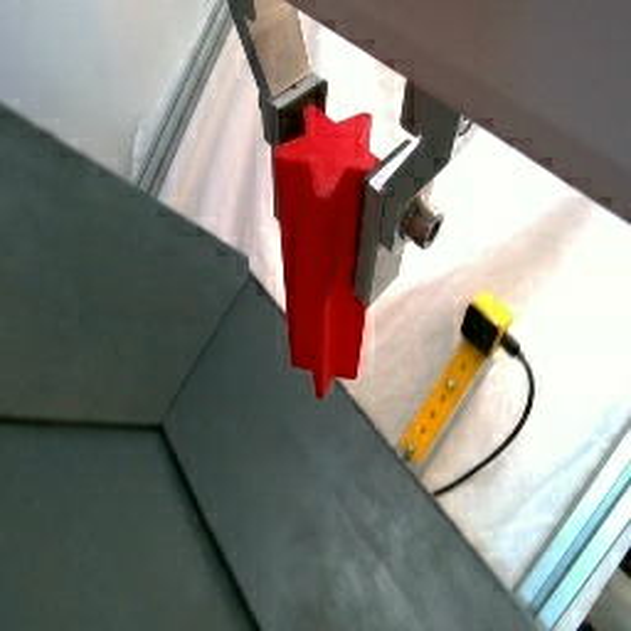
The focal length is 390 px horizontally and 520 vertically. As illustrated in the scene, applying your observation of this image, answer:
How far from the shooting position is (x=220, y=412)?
466 millimetres

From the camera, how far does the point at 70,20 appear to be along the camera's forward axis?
0.76 meters

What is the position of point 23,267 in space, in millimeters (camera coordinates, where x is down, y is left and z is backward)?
(-35, 258, -346)

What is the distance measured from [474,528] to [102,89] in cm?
95.1

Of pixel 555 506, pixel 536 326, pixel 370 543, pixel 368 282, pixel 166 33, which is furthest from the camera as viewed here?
pixel 166 33

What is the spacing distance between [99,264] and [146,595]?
0.815 ft

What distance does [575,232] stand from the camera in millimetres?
466

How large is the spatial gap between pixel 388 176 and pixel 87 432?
38.8 centimetres

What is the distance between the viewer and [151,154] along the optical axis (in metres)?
0.92

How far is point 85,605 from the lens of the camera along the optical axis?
0.27m

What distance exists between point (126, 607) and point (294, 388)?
0.828ft

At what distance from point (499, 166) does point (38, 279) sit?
55.2cm

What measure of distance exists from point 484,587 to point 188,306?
40.8 cm

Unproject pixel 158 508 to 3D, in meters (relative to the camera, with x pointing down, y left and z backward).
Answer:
(0.141, 0.147, -0.378)

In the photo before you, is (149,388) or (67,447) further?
(149,388)

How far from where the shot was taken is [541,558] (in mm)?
412

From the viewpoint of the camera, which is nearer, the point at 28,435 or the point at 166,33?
the point at 28,435

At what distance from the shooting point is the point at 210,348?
52.1 centimetres

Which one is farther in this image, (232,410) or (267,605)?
(232,410)

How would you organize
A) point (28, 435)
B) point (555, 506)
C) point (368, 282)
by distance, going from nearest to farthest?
point (368, 282) → point (28, 435) → point (555, 506)

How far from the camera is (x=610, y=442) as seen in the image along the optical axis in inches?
16.47

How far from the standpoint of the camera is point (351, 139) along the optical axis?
0.12m

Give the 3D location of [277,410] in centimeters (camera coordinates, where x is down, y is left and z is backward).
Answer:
(8.4, 3.7, -47.1)
